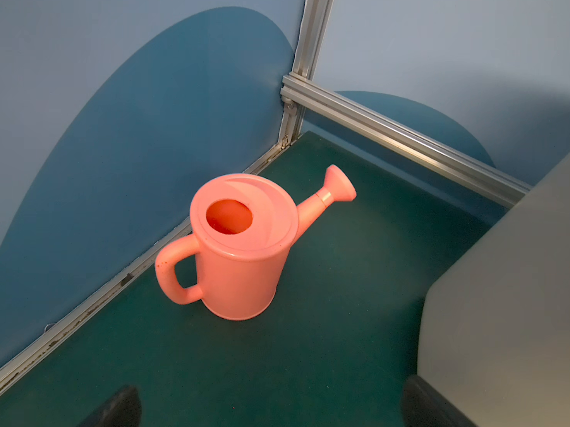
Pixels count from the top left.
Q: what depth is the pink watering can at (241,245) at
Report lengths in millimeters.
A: About 204 mm.
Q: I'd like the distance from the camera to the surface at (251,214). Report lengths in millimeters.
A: About 229 mm.
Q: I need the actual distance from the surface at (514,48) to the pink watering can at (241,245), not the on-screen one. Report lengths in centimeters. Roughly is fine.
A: About 41 cm.
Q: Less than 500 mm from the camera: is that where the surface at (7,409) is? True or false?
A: True.
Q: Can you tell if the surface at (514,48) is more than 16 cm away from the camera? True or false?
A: True.
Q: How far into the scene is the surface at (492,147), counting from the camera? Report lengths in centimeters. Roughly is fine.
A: About 42 cm.
